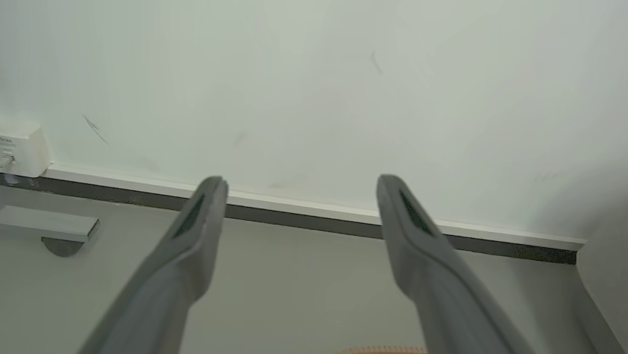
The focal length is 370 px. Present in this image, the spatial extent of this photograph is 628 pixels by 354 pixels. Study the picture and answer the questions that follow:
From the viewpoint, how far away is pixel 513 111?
0.62 metres

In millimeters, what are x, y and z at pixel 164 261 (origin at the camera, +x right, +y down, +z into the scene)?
(-32, 18, 77)

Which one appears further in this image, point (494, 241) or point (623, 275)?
point (494, 241)

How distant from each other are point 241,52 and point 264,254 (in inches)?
14.72

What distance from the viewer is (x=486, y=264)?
79.0 cm

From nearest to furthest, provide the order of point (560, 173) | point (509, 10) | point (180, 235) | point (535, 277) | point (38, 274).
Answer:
point (180, 235), point (509, 10), point (38, 274), point (560, 173), point (535, 277)

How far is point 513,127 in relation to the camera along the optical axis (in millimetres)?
636

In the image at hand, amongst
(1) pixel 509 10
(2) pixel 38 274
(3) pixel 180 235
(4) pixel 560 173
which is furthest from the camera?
(4) pixel 560 173

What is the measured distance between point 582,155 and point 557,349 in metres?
0.34

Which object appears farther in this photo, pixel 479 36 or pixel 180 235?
pixel 479 36

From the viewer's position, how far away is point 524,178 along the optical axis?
70.1 cm

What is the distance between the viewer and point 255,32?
0.54 meters

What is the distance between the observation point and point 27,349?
504 millimetres

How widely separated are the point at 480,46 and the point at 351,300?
0.47 meters

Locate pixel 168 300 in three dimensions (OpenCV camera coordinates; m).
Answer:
(-0.028, 0.024, 0.071)

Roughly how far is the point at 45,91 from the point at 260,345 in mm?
561

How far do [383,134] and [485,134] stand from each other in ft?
0.56

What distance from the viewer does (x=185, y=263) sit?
0.258 ft

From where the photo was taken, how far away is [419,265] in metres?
0.08

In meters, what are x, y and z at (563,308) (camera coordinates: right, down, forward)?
(0.475, 0.250, 0.733)

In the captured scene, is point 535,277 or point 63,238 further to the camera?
point 535,277

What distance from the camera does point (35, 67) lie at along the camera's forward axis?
1.892ft

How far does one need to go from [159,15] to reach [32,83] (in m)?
0.27
